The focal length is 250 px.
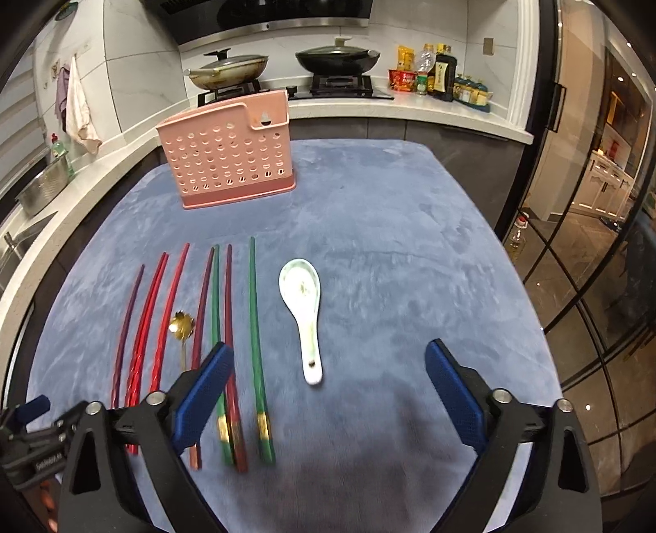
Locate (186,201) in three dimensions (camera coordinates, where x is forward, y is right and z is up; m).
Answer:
(0.341, -0.223, 0.115)

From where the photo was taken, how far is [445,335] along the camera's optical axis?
20.4 centimetres

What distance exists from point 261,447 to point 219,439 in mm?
34

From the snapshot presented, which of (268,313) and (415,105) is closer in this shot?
(268,313)

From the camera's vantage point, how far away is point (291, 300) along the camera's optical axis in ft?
0.744

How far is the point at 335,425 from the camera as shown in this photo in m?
0.161

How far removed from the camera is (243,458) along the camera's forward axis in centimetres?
14.1

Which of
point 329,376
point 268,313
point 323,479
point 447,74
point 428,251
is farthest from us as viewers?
point 447,74

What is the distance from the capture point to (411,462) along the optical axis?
0.138 metres

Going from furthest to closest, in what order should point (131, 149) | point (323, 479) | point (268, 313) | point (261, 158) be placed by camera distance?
point (131, 149) → point (261, 158) → point (268, 313) → point (323, 479)

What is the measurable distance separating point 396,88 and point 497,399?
3.927 ft

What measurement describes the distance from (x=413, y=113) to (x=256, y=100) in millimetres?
526

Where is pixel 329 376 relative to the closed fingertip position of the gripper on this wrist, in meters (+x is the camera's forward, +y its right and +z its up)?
(0.057, -0.001, -0.042)

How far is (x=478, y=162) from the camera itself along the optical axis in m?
0.731

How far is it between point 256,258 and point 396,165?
305mm

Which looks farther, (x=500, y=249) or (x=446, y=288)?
(x=500, y=249)

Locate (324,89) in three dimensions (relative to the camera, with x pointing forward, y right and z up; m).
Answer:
(0.736, -0.019, 0.667)

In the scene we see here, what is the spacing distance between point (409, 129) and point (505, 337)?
2.259ft

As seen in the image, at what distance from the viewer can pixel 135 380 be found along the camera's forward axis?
17.2 centimetres

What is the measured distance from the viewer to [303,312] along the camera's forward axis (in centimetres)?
21.7

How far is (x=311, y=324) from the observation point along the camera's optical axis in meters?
0.203

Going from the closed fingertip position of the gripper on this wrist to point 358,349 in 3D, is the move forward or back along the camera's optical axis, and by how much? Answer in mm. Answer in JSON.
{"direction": "forward", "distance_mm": 72}

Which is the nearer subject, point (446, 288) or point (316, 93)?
point (446, 288)

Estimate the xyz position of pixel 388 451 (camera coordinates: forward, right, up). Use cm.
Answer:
(14.6, 4.2, -12.4)

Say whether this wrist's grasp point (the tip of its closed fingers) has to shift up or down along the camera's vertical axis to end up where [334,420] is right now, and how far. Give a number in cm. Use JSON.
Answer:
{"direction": "down", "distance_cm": 6.8}

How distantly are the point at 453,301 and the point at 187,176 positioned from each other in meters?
0.377

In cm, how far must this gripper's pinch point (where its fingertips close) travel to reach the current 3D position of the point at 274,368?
8.6
